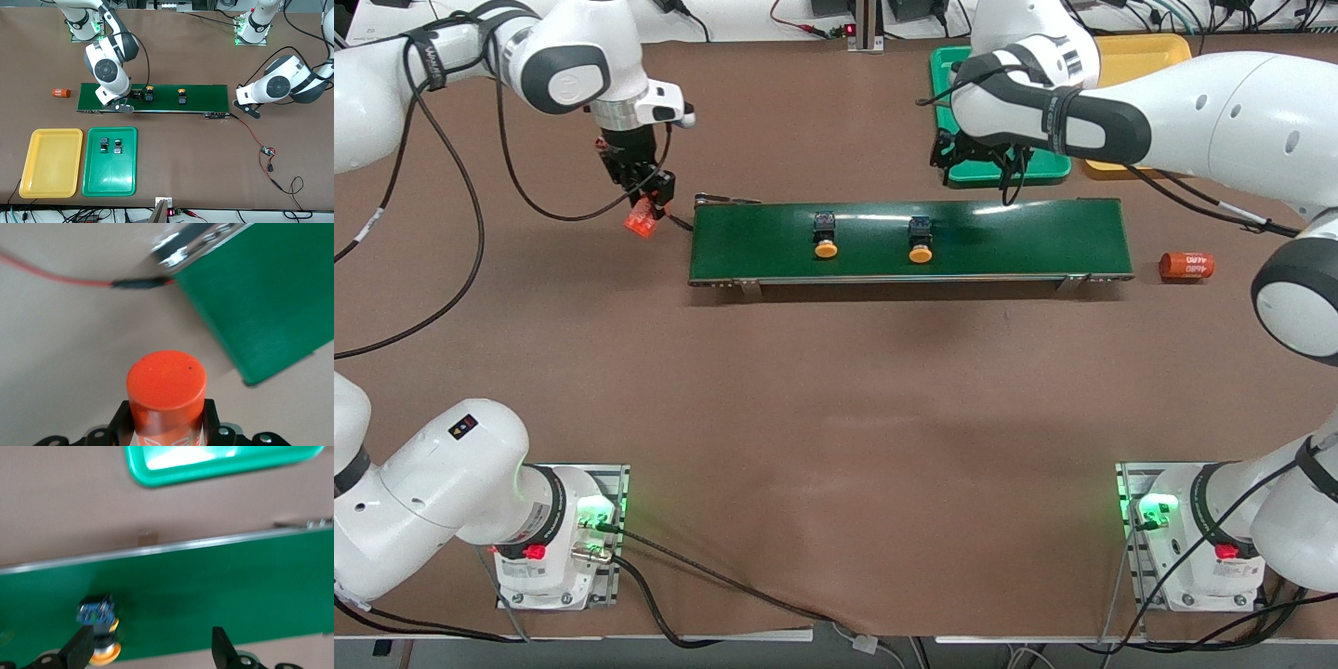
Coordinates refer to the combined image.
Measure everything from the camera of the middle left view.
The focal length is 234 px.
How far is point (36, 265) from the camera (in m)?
0.245
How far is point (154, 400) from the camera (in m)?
0.121
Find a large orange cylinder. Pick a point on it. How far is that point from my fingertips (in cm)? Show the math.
Where the fingertips would meet: pixel (168, 412), depth ≈ 16.4 cm
Large orange cylinder: pixel (167, 400), depth ≈ 12.1 cm
Forward = object depth - fingertip depth = 12.1 - 16.4 = -4.3 cm
Right of the fingertips ≈ 0.2 cm
Down from the fingertips ≈ -2.3 cm
Distance = √(forward² + right² + down²) = √((-4.3)² + 0.2² + (-2.3)²) = 4.9 cm
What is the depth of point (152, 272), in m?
0.261
